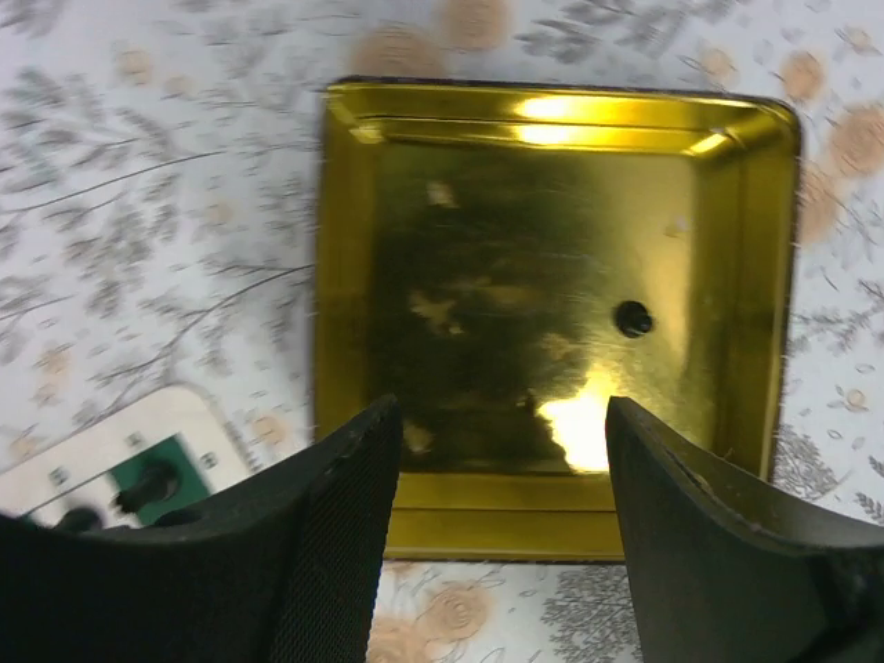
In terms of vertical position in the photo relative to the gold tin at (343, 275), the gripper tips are further down.
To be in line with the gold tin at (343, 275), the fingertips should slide 2.5 inches to the left.
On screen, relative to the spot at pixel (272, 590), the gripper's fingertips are higher.
